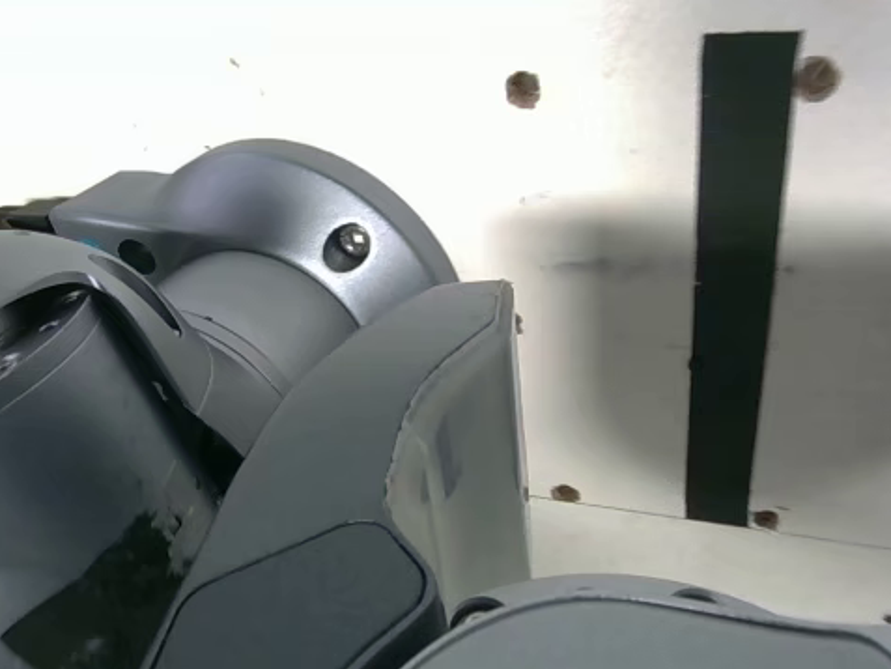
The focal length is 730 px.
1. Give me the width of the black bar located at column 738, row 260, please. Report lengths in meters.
0.020 meters
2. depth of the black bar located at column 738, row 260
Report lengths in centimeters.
18.2 centimeters
